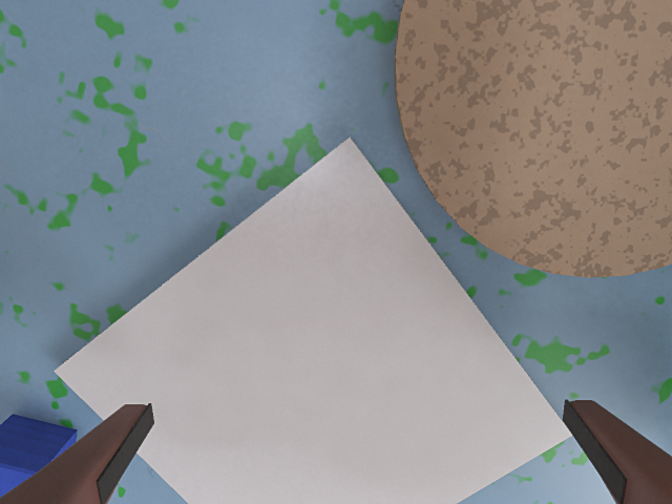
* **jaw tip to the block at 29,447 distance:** 91 mm.
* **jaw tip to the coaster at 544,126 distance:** 82 mm.
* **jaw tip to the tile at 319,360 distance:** 19 mm.
